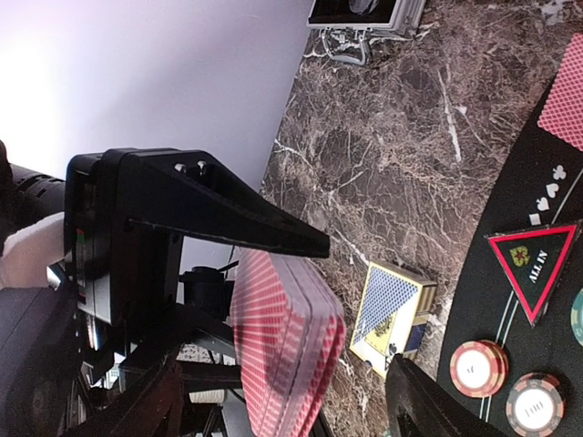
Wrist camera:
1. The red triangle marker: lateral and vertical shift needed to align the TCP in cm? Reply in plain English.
Relative to where the gripper currently aims, the red triangle marker lies 14.5 cm to the right and 0.7 cm up.
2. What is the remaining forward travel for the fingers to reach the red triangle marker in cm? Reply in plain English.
Depth-wise, along the approach, the red triangle marker lies in front of the fingers by 5.7 cm.
